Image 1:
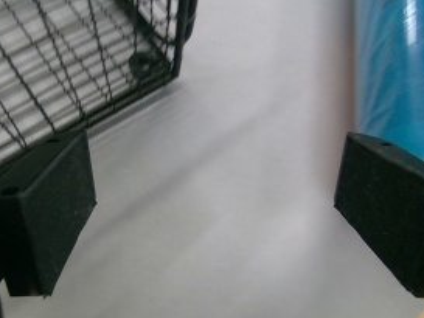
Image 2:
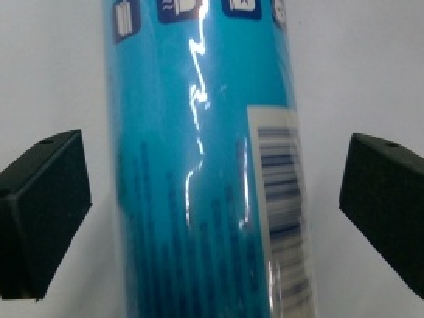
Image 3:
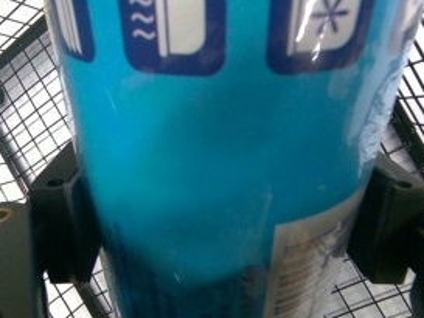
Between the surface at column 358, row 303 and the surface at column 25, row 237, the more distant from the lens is the surface at column 358, row 303.
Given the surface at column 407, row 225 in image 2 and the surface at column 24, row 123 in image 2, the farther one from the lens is the surface at column 24, row 123 in image 2.
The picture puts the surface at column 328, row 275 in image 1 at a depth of 13.8 cm.
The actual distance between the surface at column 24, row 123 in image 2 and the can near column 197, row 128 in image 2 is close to 9.2 cm.
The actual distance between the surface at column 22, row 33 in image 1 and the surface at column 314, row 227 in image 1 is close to 15.7 cm.
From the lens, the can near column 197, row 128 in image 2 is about 8.1 cm away.
